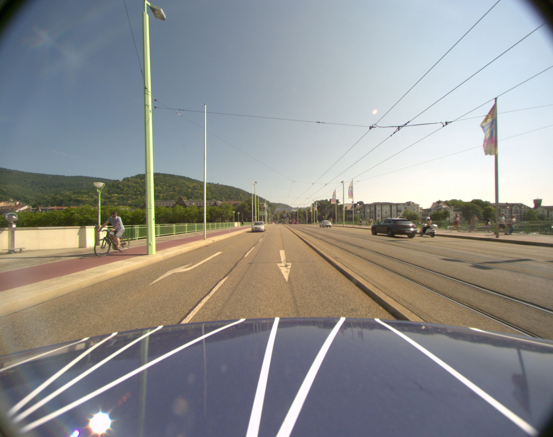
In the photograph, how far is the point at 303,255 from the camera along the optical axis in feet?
29.0

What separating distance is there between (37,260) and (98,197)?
171 inches

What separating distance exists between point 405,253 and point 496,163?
40.9 ft

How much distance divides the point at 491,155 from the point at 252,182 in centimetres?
3350

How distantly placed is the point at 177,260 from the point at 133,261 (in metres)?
1.61

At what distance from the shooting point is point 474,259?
23.6 feet

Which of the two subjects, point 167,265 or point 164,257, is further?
point 164,257

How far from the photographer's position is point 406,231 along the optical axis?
46.5 feet

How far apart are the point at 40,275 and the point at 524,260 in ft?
52.9

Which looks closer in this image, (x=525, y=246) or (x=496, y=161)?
(x=525, y=246)

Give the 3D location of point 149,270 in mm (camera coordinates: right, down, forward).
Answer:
(-4580, 1773, 6932)

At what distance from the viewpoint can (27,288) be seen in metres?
4.55

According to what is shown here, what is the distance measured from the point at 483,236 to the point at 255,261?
1866 centimetres

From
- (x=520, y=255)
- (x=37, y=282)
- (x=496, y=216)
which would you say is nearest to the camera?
(x=37, y=282)

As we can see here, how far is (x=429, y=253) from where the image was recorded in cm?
835

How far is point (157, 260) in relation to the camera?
25.3ft

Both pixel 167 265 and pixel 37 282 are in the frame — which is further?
pixel 167 265

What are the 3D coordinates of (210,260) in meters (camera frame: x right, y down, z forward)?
(-2.89, 1.73, 8.38)

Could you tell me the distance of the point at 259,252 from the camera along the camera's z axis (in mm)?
9953

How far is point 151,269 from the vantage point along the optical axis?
23.2 ft

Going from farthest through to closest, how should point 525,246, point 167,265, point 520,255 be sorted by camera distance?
point 525,246, point 520,255, point 167,265

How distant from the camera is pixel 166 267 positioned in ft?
24.0

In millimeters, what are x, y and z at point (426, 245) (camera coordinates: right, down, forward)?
(8953, 1473, 11659)
